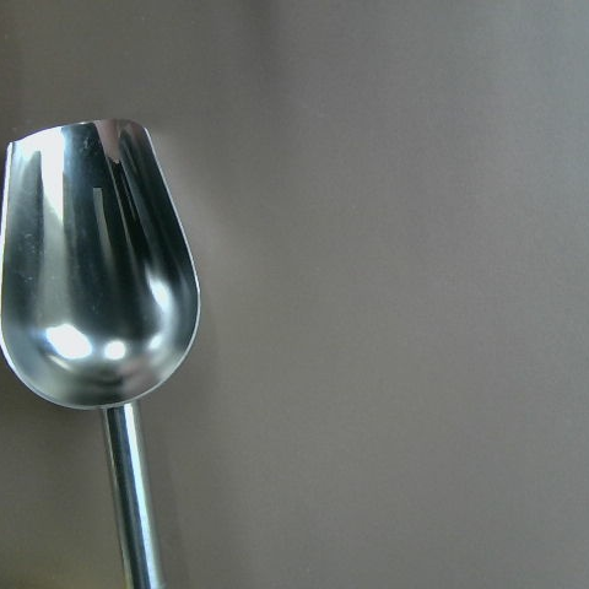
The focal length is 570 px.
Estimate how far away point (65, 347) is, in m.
0.280
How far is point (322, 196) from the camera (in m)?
0.309
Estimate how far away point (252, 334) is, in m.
0.315
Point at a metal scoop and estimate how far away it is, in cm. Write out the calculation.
Location: (98, 295)
Opposite edges: (4, 354), (185, 354)
Span in the image = 185 - 4 = 181 px
Physical span ~ 8.5 cm
Distance from the camera = focal length * physical span / span in the image = 570 * 8.5 / 181 = 26.8 cm
